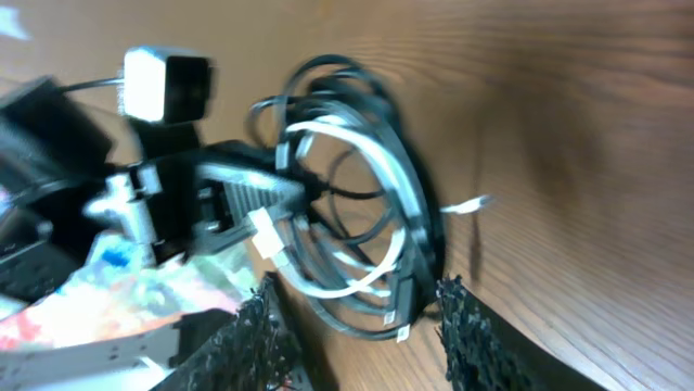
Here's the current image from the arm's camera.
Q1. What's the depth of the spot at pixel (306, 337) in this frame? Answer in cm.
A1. 51.2

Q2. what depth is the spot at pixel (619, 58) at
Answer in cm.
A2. 25.1

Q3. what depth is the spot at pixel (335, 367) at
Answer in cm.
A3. 43.5

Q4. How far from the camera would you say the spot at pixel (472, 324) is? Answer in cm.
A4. 7.4

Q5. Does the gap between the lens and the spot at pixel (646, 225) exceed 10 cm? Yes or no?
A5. yes

